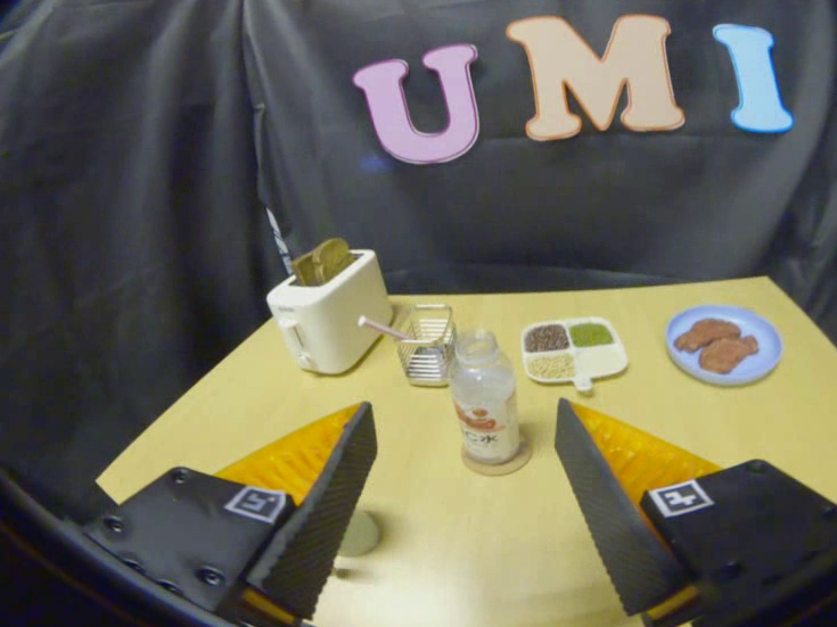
[INFO] nearest pick (the toaster, the coaster): The coaster.
[INFO] the plate distance from viewpoint: 463 mm.
[INFO] the bottle depth (from camera): 310 mm.
[INFO] the divided dish depth (from camera): 544 mm.
[INFO] the bottle width: 59 mm.
